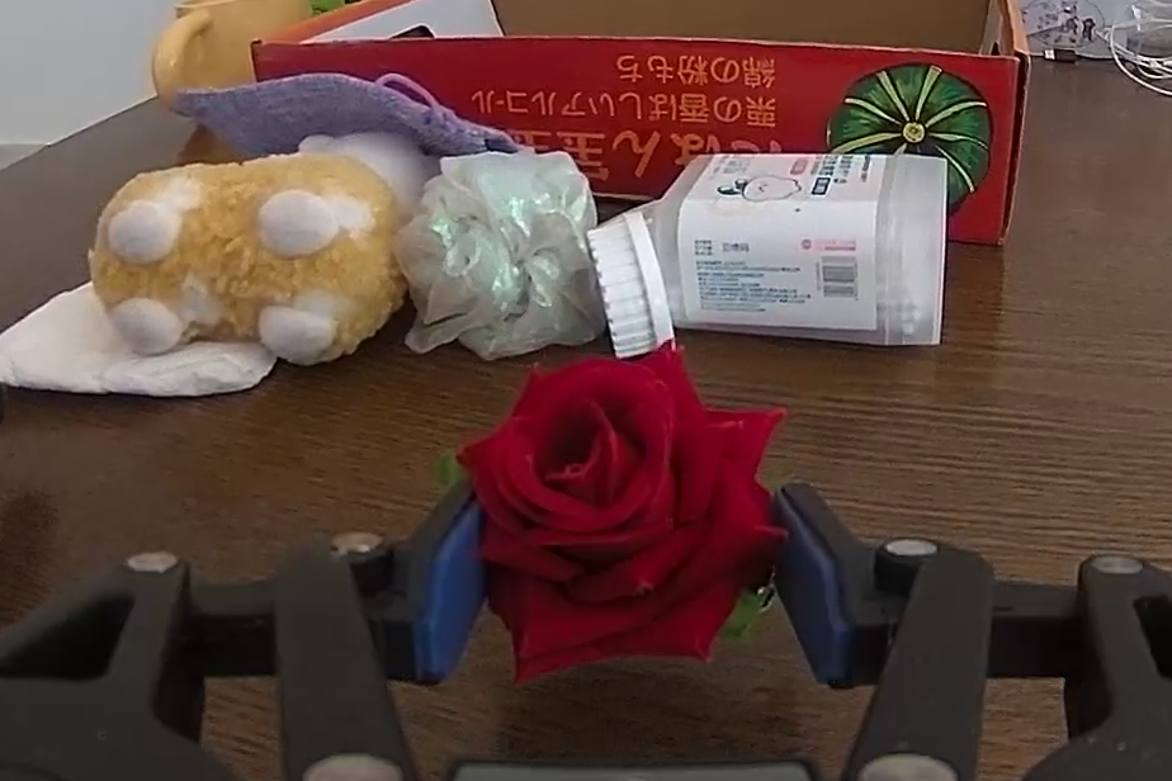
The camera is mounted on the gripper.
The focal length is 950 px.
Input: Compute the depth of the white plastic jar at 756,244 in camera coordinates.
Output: 25.6cm
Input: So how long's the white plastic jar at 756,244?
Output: 9.4cm
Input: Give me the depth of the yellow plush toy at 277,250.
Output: 24.6cm
